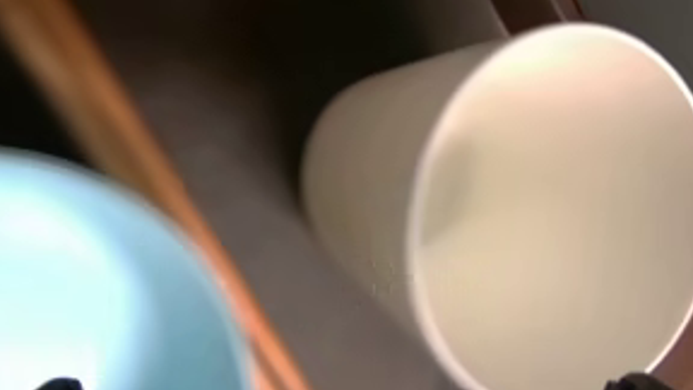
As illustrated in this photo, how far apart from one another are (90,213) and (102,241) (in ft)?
0.033

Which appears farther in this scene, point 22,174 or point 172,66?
point 172,66

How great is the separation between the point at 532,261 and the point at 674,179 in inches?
1.50

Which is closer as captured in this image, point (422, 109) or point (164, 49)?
point (422, 109)

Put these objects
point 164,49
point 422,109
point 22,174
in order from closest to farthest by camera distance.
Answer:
point 422,109
point 22,174
point 164,49

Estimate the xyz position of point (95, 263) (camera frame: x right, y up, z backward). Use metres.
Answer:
(-0.062, -0.017, -0.195)

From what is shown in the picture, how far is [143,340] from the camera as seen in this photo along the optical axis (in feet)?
0.660

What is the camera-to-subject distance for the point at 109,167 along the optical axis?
0.195 metres

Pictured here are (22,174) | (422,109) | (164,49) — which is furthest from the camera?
(164,49)

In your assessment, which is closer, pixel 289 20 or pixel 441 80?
pixel 441 80

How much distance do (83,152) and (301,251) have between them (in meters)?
0.065

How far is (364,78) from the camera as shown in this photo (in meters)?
0.218

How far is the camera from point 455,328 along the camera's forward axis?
0.585 ft

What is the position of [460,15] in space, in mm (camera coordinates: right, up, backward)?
(33, 53, -227)

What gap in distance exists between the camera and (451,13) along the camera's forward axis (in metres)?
0.225

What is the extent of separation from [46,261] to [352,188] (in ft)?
0.261

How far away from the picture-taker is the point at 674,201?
0.555 ft

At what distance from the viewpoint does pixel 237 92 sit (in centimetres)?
20.5

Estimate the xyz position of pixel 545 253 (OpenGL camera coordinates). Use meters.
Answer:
(0.047, -0.014, -0.187)

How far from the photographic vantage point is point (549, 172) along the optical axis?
189 millimetres

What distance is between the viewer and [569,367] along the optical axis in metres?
0.164

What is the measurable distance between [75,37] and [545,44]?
0.111 meters

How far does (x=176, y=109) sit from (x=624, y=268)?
0.374 feet
